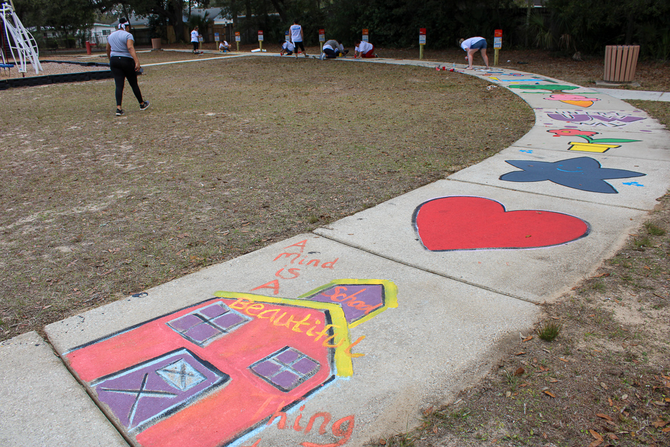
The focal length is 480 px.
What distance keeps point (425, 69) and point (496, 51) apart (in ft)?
8.01

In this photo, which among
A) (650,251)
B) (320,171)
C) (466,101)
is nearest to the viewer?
(650,251)

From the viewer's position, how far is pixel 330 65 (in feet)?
62.0

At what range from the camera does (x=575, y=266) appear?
10.3 ft

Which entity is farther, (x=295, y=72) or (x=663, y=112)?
(x=295, y=72)

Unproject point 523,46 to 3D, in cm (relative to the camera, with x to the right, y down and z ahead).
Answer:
(872, -816, 2216)

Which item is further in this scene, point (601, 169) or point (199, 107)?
point (199, 107)

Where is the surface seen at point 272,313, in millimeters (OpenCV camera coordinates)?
(-354, 511, 2715)

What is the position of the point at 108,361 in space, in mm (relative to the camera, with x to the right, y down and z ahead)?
(-1101, 672, 2336)

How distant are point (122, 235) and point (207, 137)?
3.87 meters

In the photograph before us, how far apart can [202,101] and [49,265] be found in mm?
8391

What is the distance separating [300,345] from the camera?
2443 mm

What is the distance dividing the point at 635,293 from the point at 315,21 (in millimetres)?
32098

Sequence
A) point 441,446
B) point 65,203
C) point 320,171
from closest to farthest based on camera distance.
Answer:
point 441,446 → point 65,203 → point 320,171

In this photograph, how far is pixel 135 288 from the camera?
3070 millimetres

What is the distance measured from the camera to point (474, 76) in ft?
47.0

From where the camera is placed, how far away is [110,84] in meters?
14.6

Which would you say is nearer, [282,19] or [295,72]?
[295,72]

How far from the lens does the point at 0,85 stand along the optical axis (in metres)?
14.0

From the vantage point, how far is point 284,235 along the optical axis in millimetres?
3838

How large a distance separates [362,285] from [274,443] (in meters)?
1.32

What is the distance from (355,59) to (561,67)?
8610 mm

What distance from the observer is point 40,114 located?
9.83m
